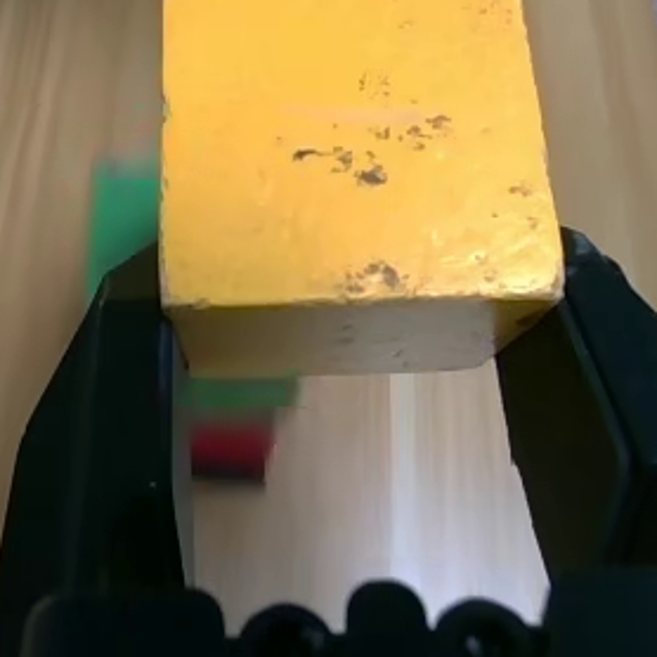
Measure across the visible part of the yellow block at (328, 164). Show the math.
Physical size ~ 4.1 cm
Edges: (160, 173), (547, 154)
Size in pixels = sqrt((547 - 160)**2 + (173 - 154)**2) = 387 px
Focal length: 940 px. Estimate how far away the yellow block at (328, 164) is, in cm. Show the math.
Distance from the camera = focal length * physical size / size in pixels = 940 * 4.1 / 387 = 10.0 cm
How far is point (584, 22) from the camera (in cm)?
29.3
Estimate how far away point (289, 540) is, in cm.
22.3
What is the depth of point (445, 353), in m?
0.114
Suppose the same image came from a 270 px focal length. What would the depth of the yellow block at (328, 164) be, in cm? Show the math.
Distance from the camera = focal length * physical size / size in pixels = 270 * 4.1 / 387 = 2.9 cm
